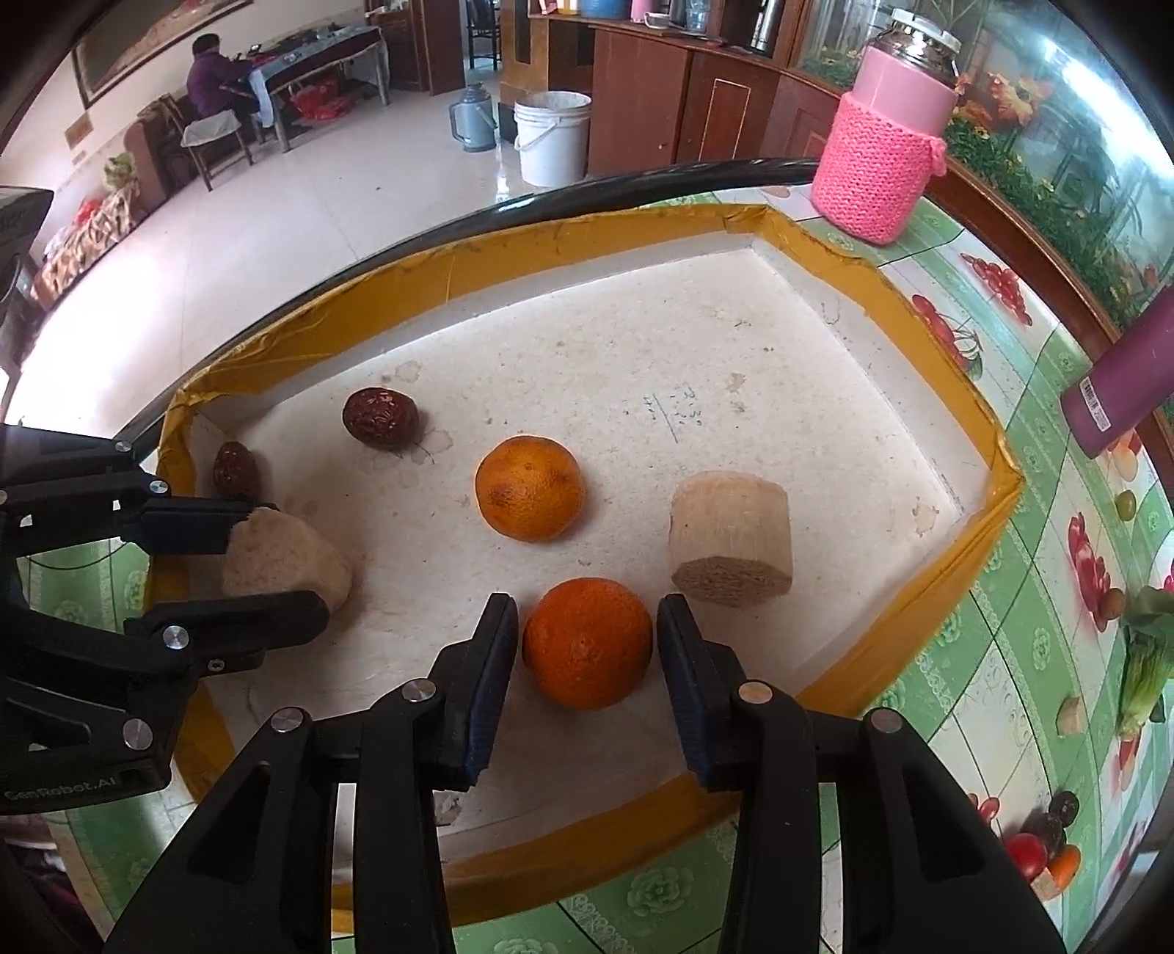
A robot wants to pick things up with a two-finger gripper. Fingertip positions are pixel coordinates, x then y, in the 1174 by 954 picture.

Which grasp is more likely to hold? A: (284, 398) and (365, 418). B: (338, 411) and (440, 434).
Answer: B

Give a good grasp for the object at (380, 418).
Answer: [[363, 474], [403, 384]]

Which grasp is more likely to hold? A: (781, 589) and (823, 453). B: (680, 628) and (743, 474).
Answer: B

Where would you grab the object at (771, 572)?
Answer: [[630, 542], [795, 555]]

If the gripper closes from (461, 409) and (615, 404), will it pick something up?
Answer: No

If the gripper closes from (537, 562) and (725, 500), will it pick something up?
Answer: No

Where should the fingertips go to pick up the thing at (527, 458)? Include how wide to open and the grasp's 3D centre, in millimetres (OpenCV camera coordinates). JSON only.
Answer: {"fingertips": [[449, 516], [616, 489]], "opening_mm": 53, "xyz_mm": [-16, 4, 140]}

